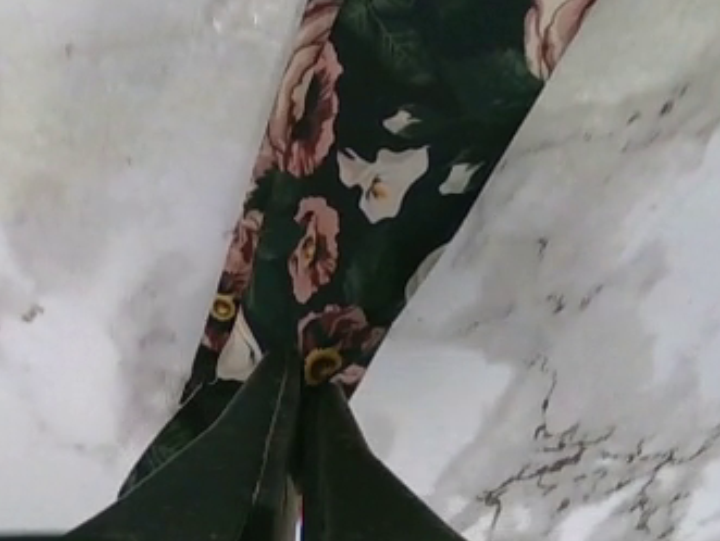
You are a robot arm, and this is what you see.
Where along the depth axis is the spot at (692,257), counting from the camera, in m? 0.162 m.
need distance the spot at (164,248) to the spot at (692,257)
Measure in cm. 10.3 cm.
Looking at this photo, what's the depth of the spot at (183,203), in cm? 16.7 cm.
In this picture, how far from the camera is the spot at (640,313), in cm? 17.0 cm.
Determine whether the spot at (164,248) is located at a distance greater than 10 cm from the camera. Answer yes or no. Yes.
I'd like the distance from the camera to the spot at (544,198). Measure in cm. 15.9 cm.
